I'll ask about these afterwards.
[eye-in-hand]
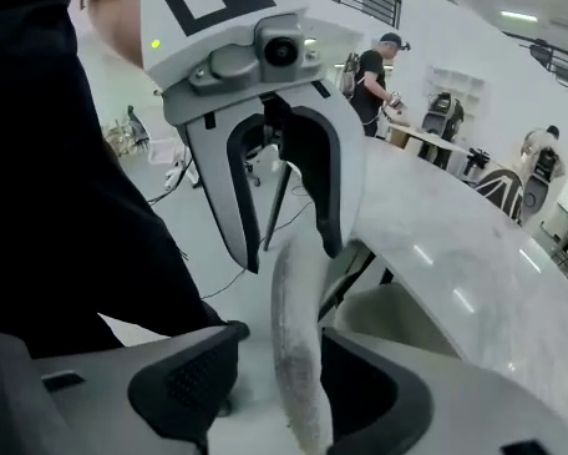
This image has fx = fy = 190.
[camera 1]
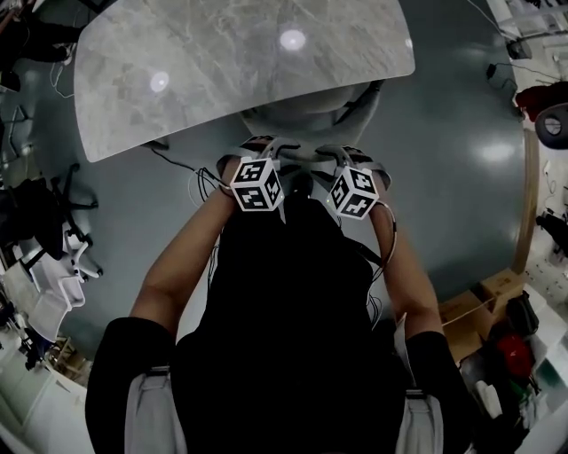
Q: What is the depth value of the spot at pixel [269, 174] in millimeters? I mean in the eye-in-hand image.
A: 2221
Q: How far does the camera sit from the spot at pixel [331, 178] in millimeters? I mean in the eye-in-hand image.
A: 112
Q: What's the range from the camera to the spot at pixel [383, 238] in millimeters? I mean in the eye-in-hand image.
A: 279
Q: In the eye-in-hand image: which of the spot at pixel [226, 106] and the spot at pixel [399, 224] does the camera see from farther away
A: spot at pixel [399, 224]
